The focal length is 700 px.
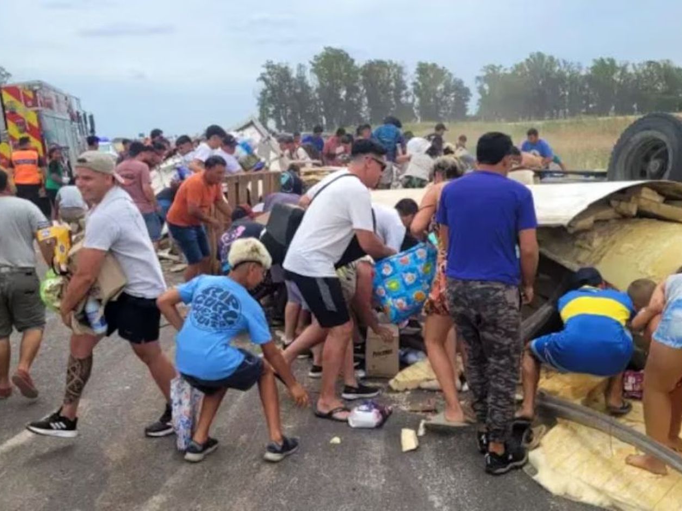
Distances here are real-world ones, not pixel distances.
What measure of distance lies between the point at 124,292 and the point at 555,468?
8.33 ft

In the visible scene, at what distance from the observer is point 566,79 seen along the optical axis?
53788 mm

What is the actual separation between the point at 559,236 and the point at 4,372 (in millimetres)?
4203

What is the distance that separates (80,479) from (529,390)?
8.61ft

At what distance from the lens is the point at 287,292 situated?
6.43 metres

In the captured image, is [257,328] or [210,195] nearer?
[257,328]

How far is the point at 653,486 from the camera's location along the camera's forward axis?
3460 millimetres

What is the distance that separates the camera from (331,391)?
4.56 meters

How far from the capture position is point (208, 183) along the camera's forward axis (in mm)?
7315

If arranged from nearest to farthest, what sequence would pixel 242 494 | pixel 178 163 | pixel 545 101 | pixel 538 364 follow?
pixel 242 494, pixel 538 364, pixel 178 163, pixel 545 101

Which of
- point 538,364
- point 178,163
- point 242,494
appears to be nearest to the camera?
point 242,494

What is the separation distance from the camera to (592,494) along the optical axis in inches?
137

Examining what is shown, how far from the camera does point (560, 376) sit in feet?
15.9

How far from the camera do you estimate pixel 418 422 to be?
446cm

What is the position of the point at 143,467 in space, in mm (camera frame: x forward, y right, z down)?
(3870, -1105, 1186)

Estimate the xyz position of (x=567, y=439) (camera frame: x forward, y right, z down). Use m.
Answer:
(3.93, 1.26, 1.02)

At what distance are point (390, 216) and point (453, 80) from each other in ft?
190

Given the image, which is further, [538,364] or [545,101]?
[545,101]

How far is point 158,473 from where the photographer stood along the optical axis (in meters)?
3.80

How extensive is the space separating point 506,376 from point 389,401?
126cm

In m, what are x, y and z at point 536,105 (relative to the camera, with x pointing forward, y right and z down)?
(52.67, 14.57, -11.19)

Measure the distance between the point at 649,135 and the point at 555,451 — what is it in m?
4.80
